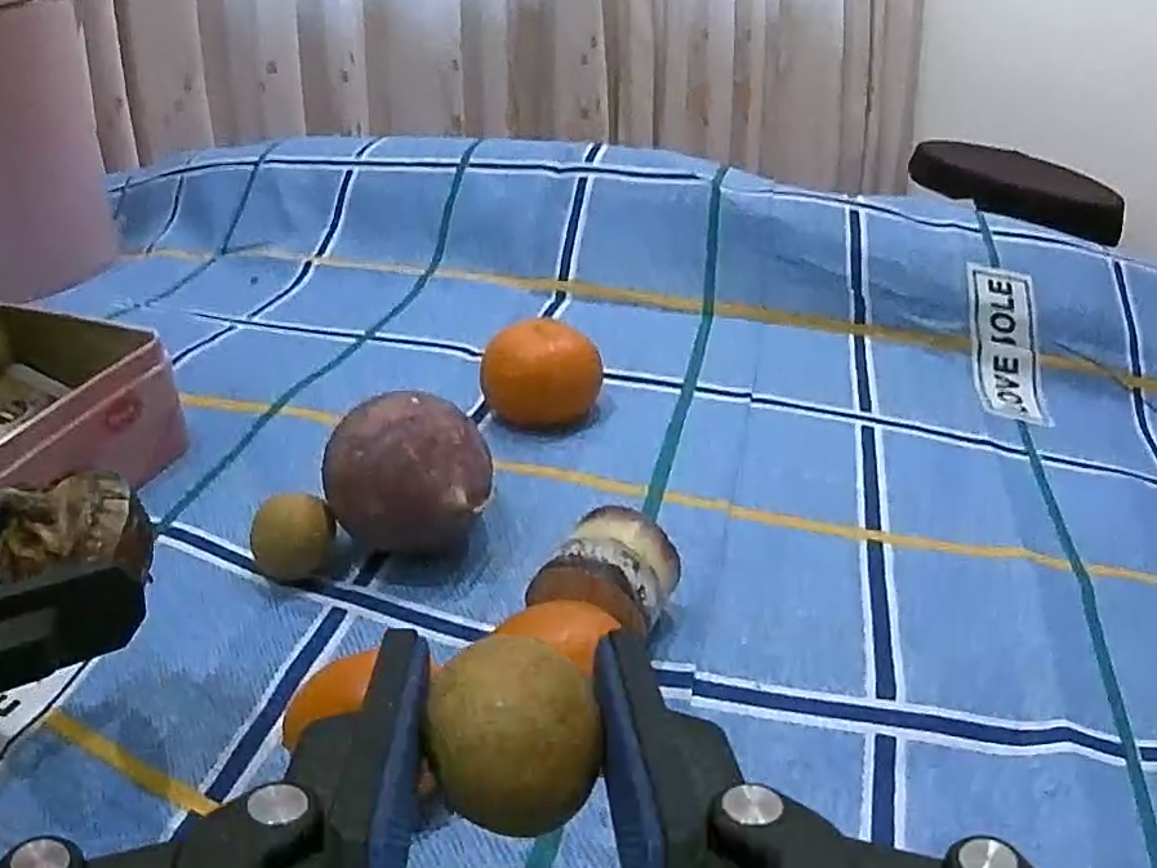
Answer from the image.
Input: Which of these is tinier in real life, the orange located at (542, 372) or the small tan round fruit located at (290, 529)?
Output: The small tan round fruit
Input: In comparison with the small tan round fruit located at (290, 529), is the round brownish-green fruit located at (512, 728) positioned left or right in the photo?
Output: Right
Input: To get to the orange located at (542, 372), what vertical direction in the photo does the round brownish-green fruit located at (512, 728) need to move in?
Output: Up
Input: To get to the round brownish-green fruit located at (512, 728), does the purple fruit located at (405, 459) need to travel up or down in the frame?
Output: Down
